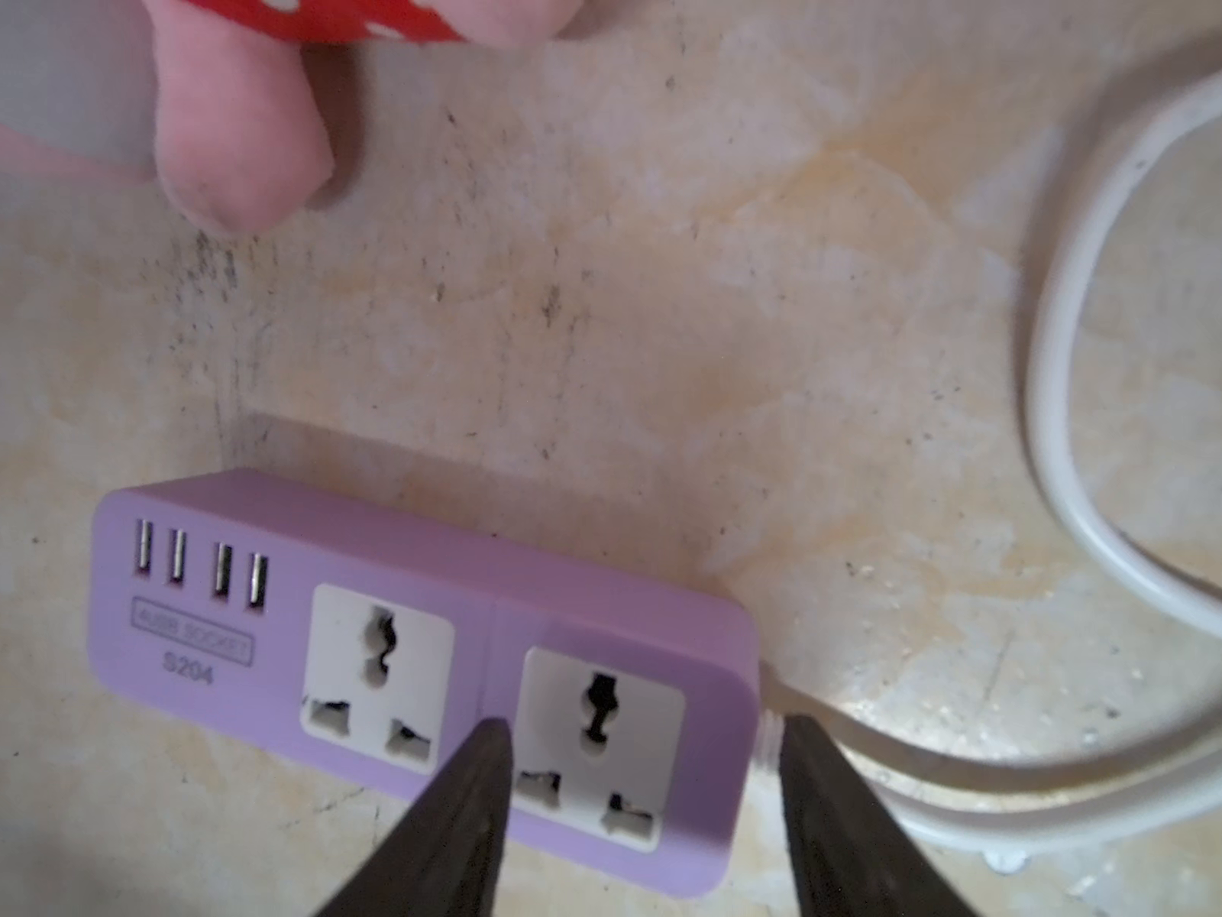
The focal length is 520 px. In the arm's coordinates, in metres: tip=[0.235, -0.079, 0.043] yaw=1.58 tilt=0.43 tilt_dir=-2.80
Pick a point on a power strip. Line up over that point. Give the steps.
Power strip: pixel (331, 625)
Spot straight below the gripper: (646, 728)
Error right in the image ≈ -0.068 m
Error up in the image ≈ 0.016 m
Image right, in the arm's axes = (cos(yaw), sin(yaw)) = (cos(1.58), sin(1.58)) = (-0.009, 1.000)
Image up, in the arm's axes = (-sin(yaw), cos(yaw)) = (-1.000, -0.009)
Move = error right × image right + error up × image up = -0.068 × (-0.009, 1.000) + 0.016 × (-1.000, -0.009) = (-0.015, -0.068) m
Goal = tip + move = (0.235, -0.079) + (-0.015, -0.068) = (0.220, -0.147) m
Distance to move = √((-0.015)² + (-0.068)²) = 0.070 m
Lined up already (within 0.02 m)? 0.070 ≥ 0.02, so no
